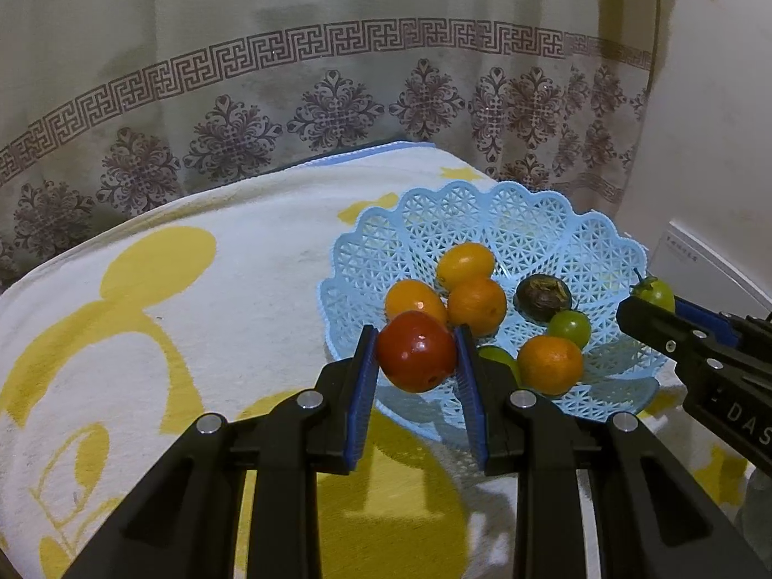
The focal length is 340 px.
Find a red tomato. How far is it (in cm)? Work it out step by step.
Location: (415, 348)
Endpoints: (390, 322), (441, 381)
Apparent size = sqrt((441 - 390)^2 + (381 - 322)^2) = 78 px
Physical size: about 2.6 cm
Distance from the camera = focal length * physical size / apparent size = 340 * 2.6 / 78 = 11.3 cm
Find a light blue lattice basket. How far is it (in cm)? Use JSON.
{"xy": [531, 233], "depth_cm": 27.0}
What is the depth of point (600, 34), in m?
0.620
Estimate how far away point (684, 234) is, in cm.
71.7
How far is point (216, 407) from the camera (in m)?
0.176
